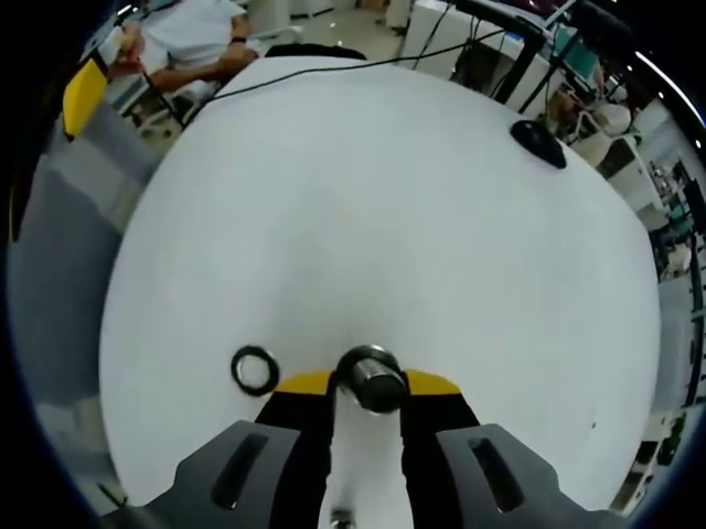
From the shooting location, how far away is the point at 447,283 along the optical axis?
6.20 inches

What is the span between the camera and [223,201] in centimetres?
15.9

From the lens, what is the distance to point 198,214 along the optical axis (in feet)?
0.506

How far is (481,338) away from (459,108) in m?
0.270

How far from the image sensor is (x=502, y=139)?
220 mm

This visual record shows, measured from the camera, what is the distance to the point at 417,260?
160mm

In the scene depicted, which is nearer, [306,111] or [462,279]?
[462,279]

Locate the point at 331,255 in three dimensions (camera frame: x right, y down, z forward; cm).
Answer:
(-1.9, -1.0, 15.5)

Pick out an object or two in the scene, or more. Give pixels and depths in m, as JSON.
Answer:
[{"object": "large upright bolt", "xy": [372, 381], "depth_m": 0.078}]

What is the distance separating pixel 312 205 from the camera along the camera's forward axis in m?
0.164

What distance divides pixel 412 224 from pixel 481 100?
271mm

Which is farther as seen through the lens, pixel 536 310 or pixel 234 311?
pixel 536 310

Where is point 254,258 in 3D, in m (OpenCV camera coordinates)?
(-0.073, -0.008, 0.149)

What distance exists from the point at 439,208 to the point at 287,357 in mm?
155

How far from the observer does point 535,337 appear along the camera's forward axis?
0.152m

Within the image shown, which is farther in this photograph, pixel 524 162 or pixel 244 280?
pixel 524 162

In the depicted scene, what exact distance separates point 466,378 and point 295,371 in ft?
0.379

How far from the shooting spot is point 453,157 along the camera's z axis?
7.69 inches
